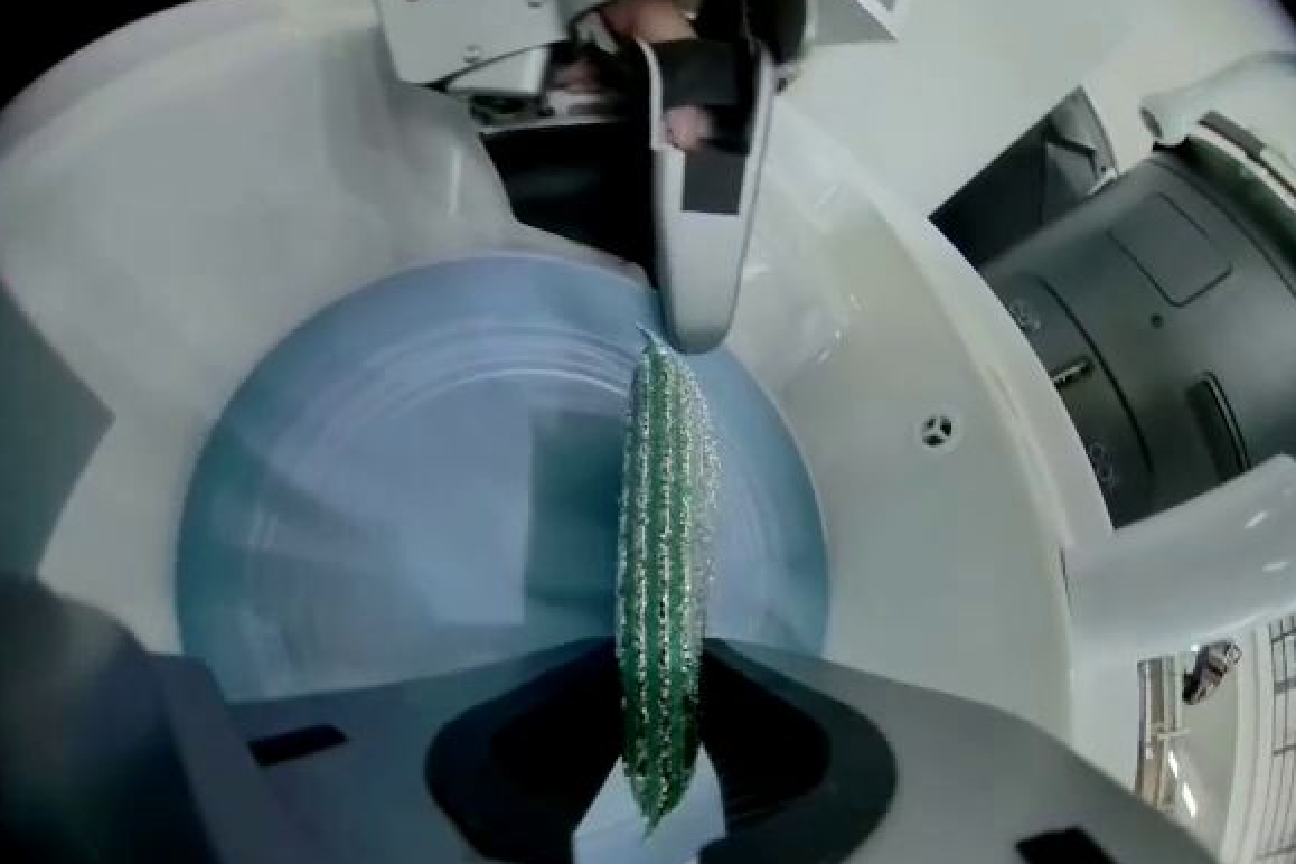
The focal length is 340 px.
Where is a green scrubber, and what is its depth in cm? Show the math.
Location: (668, 459)
Edge pixels: (618, 578), (707, 584)
Apparent size = sqrt((707 - 618)^2 + (584 - 578)^2) = 89 px
Actual size: about 2.3 cm
Distance = focal length * actual size / apparent size = 340 * 2.3 / 89 = 8.8 cm
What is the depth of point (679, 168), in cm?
7.1
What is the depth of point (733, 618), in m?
0.16
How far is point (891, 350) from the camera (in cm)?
17.8
